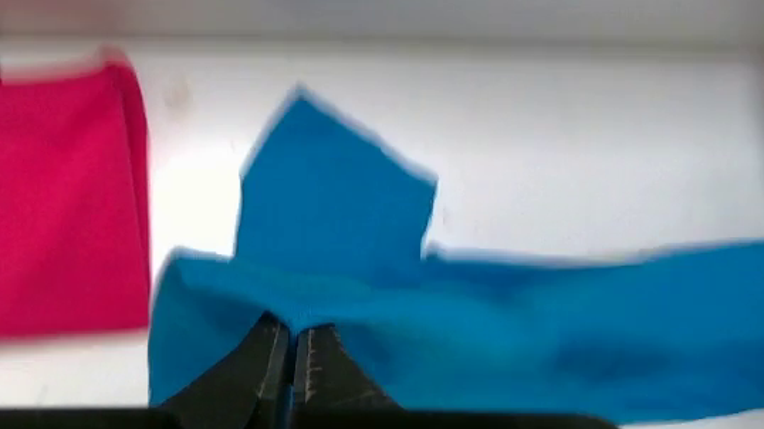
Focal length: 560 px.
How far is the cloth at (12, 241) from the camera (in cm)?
44.3
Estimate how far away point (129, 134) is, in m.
0.456
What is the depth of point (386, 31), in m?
0.517
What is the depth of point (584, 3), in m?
0.493
